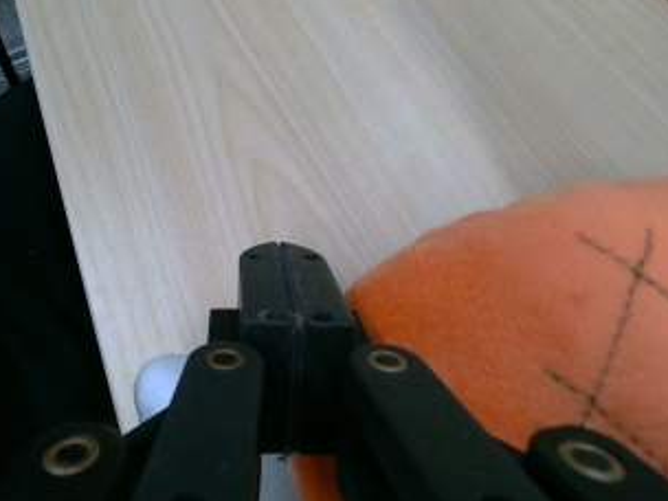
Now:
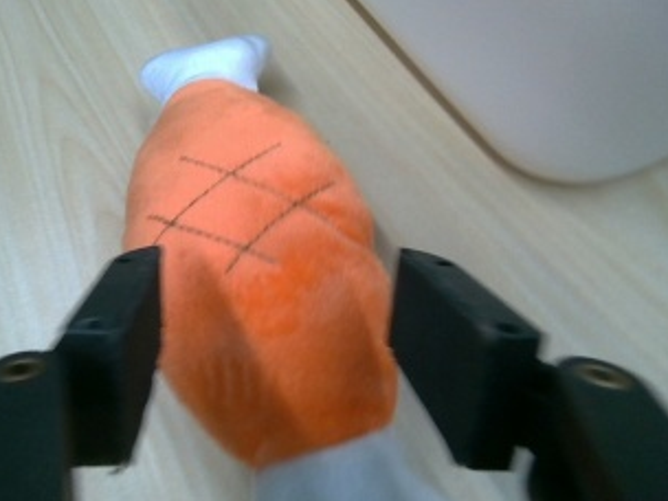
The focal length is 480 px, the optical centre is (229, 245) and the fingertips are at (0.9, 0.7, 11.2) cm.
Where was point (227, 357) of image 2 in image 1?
out of view
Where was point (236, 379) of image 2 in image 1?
out of view
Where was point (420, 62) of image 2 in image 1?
out of view
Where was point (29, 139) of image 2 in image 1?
[209, 159]
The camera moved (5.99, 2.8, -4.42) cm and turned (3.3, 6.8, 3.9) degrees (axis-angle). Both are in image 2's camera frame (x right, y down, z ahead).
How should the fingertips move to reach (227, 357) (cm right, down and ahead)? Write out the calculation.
Match in image 1: out of view, so can't triangulate
Depth by eye ≈ 12.0 cm
Right of the camera = (x − centre x) × depth ÷ focal length = (227 − 229) × 12.0 ÷ 480 = -0.1 cm
Down from the camera = (y − centre y) × depth ÷ focal length = (357 − 245) × 12.0 ÷ 480 = 2.8 cm
Offset = (right, down, depth) − fingertips = (-0.1, 2.8, 12.0) − (0.9, 0.7, 11.2) = (-1.0, 2.1, 0.8) cm
Would the fingertips close on that exact spot? no
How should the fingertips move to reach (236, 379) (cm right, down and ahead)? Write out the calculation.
Match in image 1: out of view, so can't triangulate
Depth by eye ≈ 11.9 cm
Right of the camera = (x − centre x) × depth ÷ focal length = (236 − 229) × 11.9 ÷ 480 = 0.2 cm
Down from the camera = (y − centre y) × depth ÷ focal length = (379 − 245) × 11.9 ÷ 480 = 3.3 cm
Offset = (right, down, depth) − fingertips = (0.2, 3.3, 11.9) − (0.9, 0.7, 11.2) = (-0.7, 2.6, 0.7) cm
Would the fingertips close on that exact spot? no
